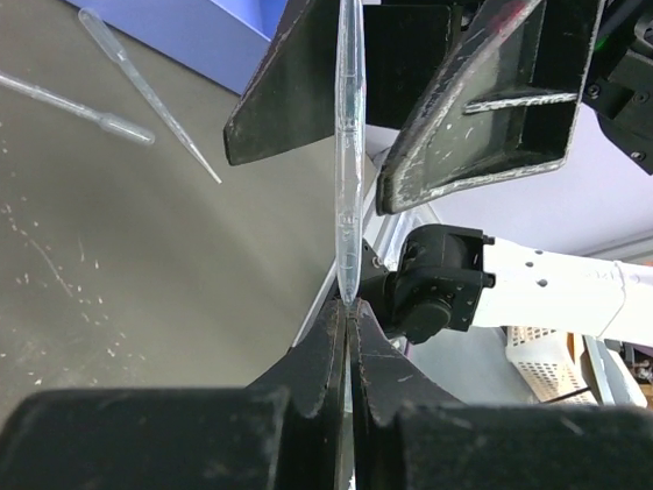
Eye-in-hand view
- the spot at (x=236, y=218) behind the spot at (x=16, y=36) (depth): 10 centimetres
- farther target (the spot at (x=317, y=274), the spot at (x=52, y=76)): the spot at (x=317, y=274)
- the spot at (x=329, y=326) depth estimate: 11 centimetres
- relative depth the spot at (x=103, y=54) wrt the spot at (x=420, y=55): 16 centimetres
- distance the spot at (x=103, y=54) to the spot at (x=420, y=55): 27 centimetres
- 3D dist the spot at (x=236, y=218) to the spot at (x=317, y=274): 10 centimetres
